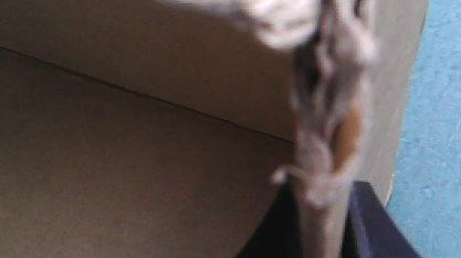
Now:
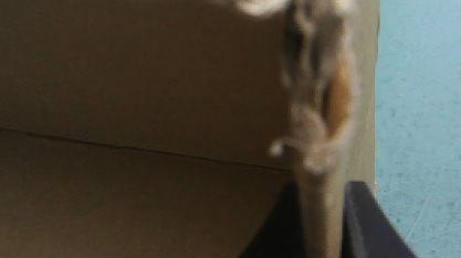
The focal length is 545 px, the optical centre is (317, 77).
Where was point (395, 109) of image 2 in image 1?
out of view
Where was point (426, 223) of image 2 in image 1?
out of view
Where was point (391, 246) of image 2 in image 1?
on the gripper
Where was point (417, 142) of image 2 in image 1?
out of view
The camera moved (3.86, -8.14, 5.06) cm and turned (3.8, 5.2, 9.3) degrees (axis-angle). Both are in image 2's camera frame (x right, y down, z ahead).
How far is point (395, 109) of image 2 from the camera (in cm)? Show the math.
In image 1: out of view, so can't triangulate
Depth ≈ 30.0 cm
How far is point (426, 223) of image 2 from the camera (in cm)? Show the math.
In image 1: out of view, so can't triangulate
Depth ≈ 25.8 cm
